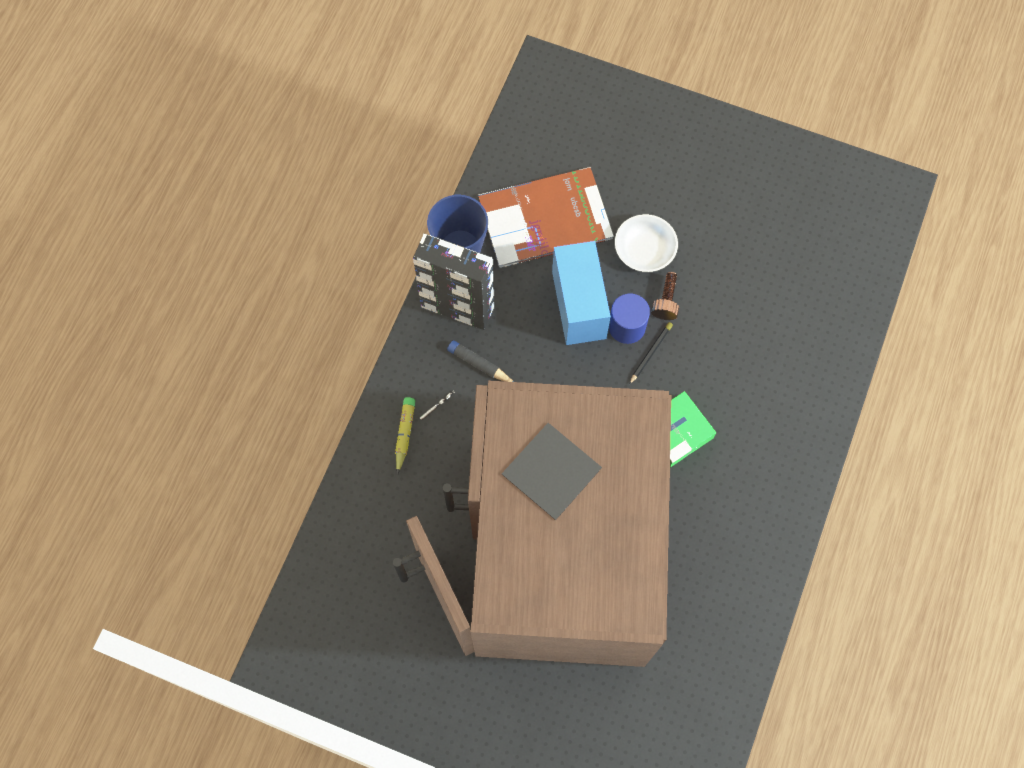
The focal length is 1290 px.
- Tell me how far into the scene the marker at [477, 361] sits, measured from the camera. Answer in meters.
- The marker at [477, 361] sits 1.83 m from the camera.
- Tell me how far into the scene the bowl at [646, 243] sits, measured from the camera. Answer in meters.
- The bowl at [646, 243] sits 1.90 m from the camera.
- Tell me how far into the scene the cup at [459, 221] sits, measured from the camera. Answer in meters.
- The cup at [459, 221] sits 1.89 m from the camera.
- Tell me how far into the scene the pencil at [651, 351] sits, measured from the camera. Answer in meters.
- The pencil at [651, 351] sits 1.84 m from the camera.
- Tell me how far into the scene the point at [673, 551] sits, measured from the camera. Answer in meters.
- The point at [673, 551] sits 1.76 m from the camera.
